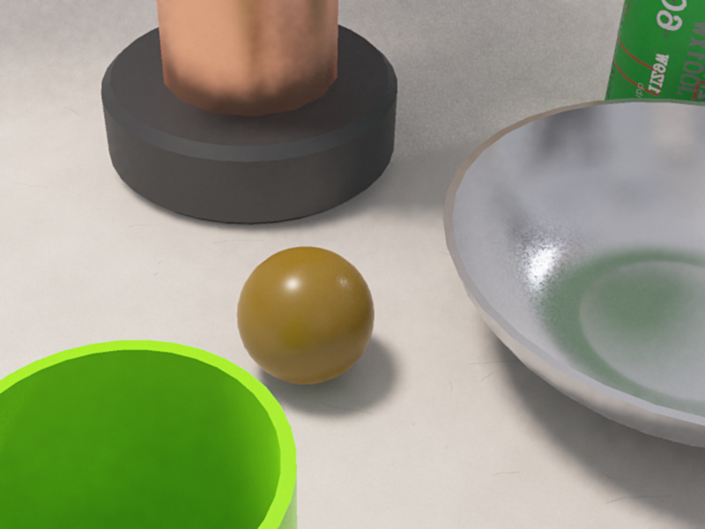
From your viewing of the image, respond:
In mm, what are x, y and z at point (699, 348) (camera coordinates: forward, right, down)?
(356, 114, 28)

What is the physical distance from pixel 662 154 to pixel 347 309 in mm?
155

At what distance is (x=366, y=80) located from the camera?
425mm

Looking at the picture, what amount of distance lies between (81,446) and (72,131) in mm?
242

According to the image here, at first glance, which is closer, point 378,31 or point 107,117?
point 107,117

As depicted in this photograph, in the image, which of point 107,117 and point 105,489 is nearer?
point 105,489

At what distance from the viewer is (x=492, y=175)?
378 millimetres

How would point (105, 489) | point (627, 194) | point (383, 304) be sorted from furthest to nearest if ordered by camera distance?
point (627, 194)
point (383, 304)
point (105, 489)

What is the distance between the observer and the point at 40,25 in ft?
1.735

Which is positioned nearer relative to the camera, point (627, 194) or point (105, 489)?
point (105, 489)

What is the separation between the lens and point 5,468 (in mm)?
226

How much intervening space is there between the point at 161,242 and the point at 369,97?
0.096m

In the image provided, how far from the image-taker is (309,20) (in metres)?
0.389

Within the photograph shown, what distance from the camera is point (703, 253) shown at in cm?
39.4

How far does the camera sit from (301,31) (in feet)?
1.275

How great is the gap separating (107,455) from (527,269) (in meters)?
0.180

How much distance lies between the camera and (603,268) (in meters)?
0.387

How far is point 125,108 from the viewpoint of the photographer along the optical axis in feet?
1.324

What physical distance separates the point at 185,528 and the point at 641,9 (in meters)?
0.271

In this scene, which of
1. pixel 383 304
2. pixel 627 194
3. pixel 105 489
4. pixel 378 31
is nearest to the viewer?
pixel 105 489

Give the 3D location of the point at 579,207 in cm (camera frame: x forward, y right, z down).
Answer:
(39.8, 8.3, -2.1)

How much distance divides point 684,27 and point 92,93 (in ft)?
0.822

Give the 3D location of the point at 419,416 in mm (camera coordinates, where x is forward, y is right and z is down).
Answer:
(334, 21, 47)
